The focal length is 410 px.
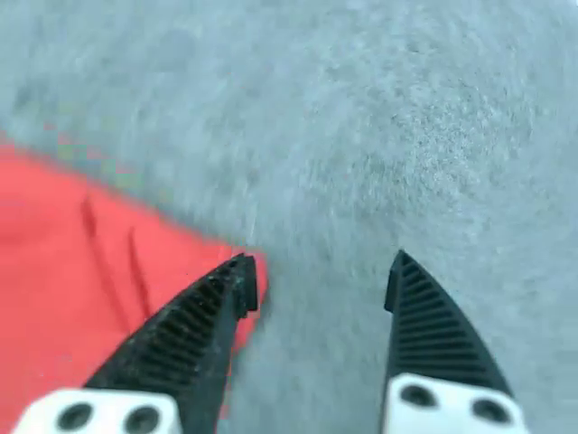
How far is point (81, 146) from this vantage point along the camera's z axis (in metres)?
0.19

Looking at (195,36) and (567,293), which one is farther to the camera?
(567,293)

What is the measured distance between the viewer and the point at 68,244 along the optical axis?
0.589 feet

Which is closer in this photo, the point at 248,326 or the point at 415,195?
the point at 248,326

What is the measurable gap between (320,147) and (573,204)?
0.672 ft

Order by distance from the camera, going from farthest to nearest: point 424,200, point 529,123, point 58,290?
1. point 529,123
2. point 424,200
3. point 58,290

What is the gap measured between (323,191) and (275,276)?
5.6 cm

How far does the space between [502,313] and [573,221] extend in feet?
0.32

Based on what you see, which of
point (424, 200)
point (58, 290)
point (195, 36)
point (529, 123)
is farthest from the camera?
point (529, 123)

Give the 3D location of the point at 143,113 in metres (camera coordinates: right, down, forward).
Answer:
(-0.069, -0.048, 0.203)

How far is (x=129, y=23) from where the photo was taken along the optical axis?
0.21 metres

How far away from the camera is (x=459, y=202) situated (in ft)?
0.87

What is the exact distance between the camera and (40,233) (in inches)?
6.91

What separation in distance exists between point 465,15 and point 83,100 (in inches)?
10.16

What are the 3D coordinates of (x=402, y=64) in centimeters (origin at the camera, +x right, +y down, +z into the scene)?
(7.7, -9.4, 26.6)

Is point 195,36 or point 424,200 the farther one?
point 424,200

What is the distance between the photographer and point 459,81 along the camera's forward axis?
0.918ft

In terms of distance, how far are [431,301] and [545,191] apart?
0.24m

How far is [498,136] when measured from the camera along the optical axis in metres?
0.29

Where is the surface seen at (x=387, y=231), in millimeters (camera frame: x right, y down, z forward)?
(61, 12, 241)

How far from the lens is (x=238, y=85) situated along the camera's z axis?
0.730 feet

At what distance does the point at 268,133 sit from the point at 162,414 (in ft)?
0.56

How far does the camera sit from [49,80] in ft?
0.63
